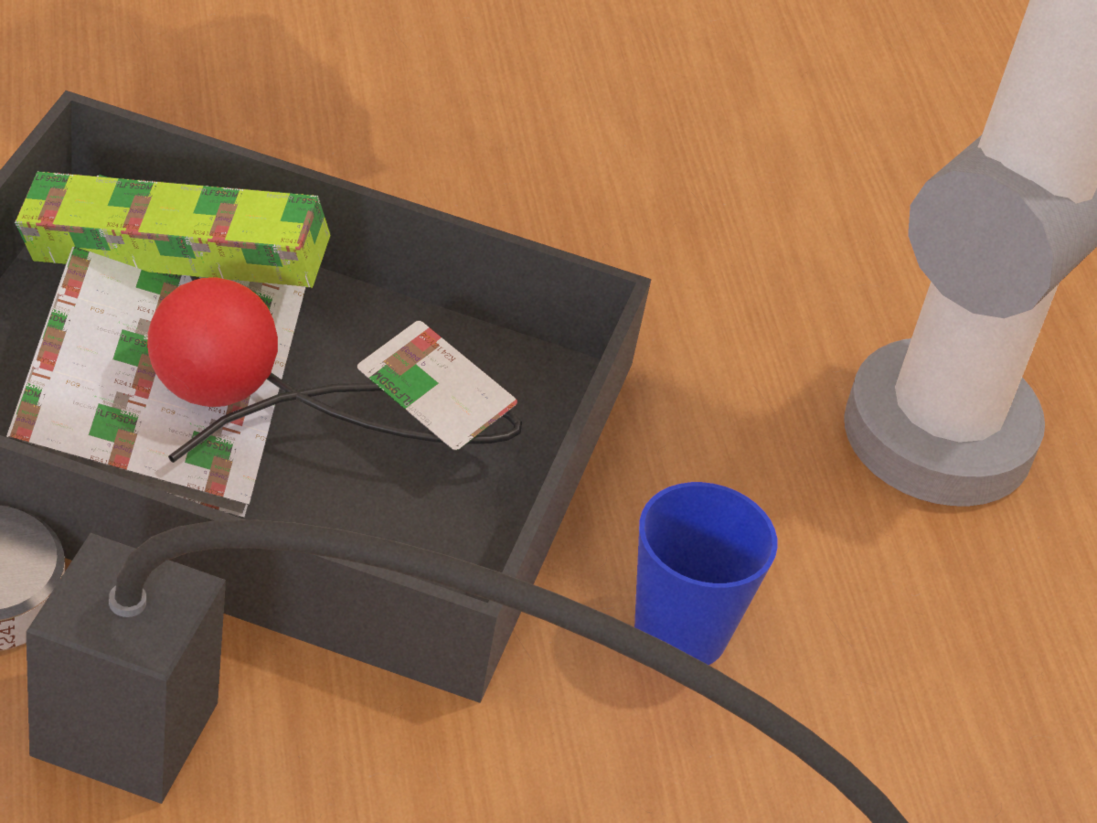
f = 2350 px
The cup seen at (704,551) is how far from the box seen at (176,228)? Tell me briefly.
~0.37 metres
Tell me the distance from the viewpoint to the card seen at (437,385). Tell me briefly.
Roughly 1.42 metres from the viewpoint.
Tell me the distance from the viewpoint to the cup seen at (704,551). Tell me briefly.
It's roughly 1.36 metres from the lens.
Where along the depth axis is the box seen at (176,228), counting from the camera? Tell me briefly.
1.41 metres, roughly.
